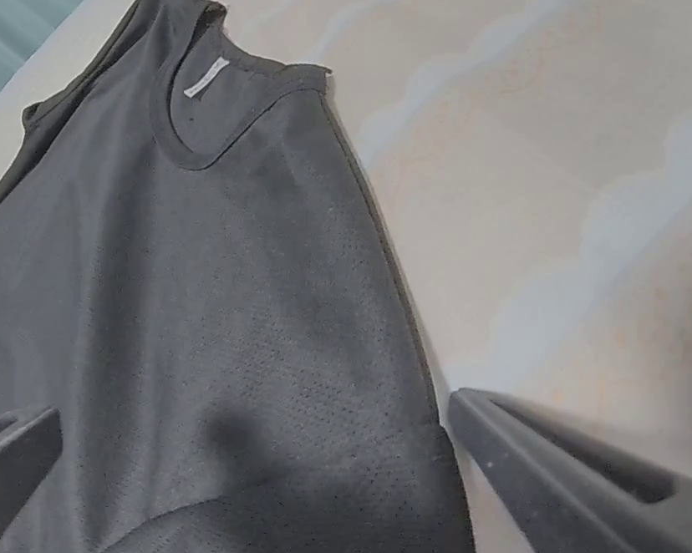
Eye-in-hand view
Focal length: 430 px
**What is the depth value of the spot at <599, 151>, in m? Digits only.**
0.101

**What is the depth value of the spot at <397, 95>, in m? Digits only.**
0.145

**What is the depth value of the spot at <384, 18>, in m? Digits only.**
0.169

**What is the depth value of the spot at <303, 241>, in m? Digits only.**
0.131

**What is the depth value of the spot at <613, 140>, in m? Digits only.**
0.101

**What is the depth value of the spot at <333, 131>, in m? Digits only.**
0.147

